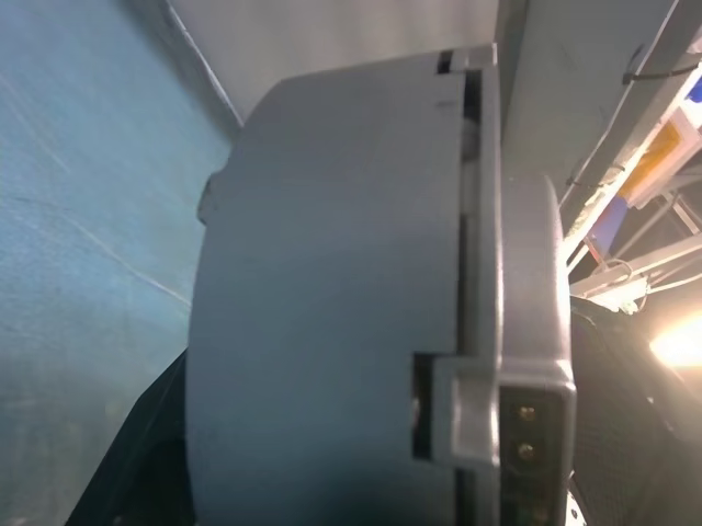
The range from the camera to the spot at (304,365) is 2.2in.
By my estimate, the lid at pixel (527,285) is 2.3in from the camera.
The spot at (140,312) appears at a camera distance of 8.0in.
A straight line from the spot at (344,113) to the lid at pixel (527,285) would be 1.4in long.
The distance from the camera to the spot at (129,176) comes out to 10.0in.
